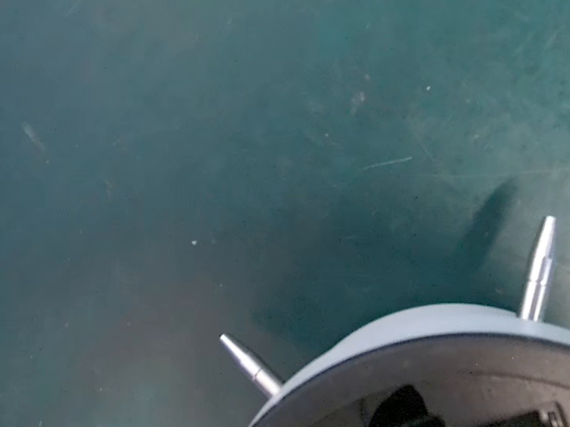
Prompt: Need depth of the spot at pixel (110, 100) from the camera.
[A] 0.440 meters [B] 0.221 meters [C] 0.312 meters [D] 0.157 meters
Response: [D] 0.157 meters

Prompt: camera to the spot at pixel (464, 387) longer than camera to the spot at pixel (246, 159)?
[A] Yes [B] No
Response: [B] No

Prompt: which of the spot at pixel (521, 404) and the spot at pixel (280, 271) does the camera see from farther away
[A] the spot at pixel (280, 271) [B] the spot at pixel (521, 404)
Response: [A] the spot at pixel (280, 271)

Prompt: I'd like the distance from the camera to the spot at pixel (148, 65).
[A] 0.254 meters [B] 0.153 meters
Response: [B] 0.153 meters

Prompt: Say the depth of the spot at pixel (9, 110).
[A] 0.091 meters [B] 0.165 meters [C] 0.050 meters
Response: [B] 0.165 meters

